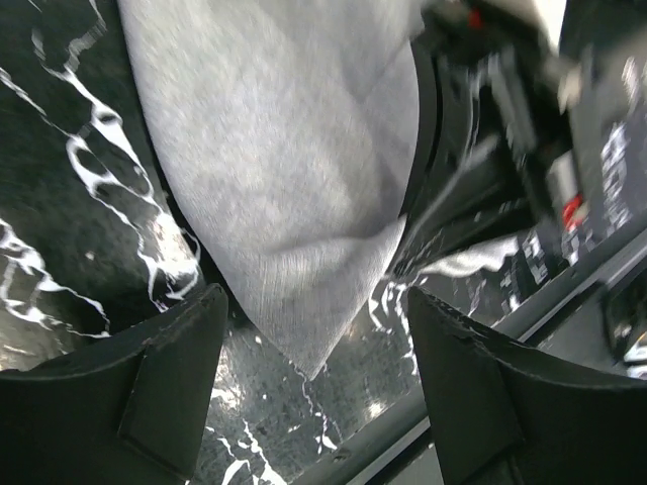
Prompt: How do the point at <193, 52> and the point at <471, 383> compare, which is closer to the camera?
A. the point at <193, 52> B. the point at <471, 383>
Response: B

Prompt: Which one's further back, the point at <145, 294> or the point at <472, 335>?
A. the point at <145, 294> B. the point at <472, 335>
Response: A

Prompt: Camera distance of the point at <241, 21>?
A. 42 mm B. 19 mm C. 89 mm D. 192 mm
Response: D

